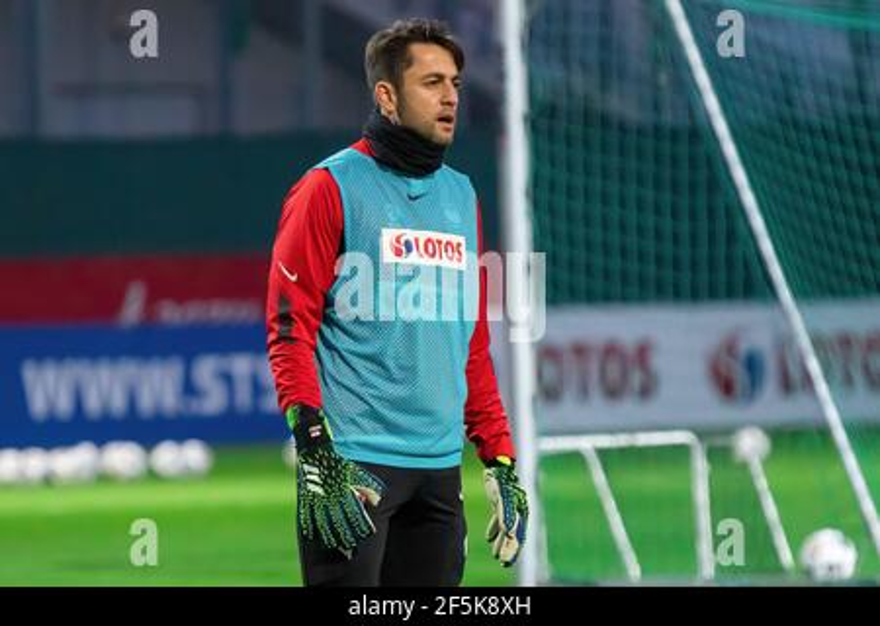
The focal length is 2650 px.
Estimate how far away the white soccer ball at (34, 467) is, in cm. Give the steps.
Opposite edges: (35, 447), (35, 483)
Real size ≈ 24.8 cm
Size in pixels = 483 − 447 = 36 px
Depth = focal length × real size ÷ size in pixels = 2650 × 24.8 ÷ 36 = 1825.6 cm
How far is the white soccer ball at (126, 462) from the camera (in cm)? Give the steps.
Opposite edges: (99, 460), (147, 460)
Real size ≈ 33.0 cm
Size in pixels = 147 − 99 = 48 px
Depth = focal length × real size ÷ size in pixels = 2650 × 33.0 ÷ 48 = 1821.9 cm
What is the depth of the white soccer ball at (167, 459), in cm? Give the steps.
Opposite edges: (167, 440), (167, 478)
Real size ≈ 26.5 cm
Size in pixels = 478 − 440 = 38 px
Depth = focal length × real size ÷ size in pixels = 2650 × 26.5 ÷ 38 = 1848.0 cm
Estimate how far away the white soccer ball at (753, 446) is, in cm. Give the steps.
Opposite edges: (731, 444), (771, 444)
Real size ≈ 29.0 cm
Size in pixels = 771 − 731 = 40 px
Depth = focal length × real size ÷ size in pixels = 2650 × 29.0 ÷ 40 = 1921.2 cm
